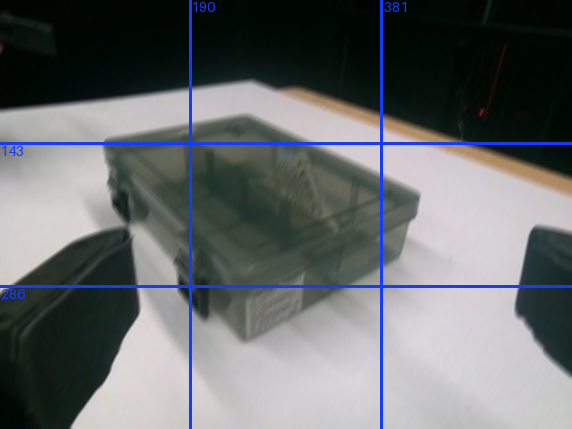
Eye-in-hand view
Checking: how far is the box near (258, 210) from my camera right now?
26.9 cm
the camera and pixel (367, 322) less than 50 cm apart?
Yes
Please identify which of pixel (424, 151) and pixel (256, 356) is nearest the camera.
Pixel (256, 356)
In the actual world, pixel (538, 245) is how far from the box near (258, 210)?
20.2 cm
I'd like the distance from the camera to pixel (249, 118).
36.2 cm
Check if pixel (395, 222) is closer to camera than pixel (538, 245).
No
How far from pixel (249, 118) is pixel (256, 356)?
23.6 cm
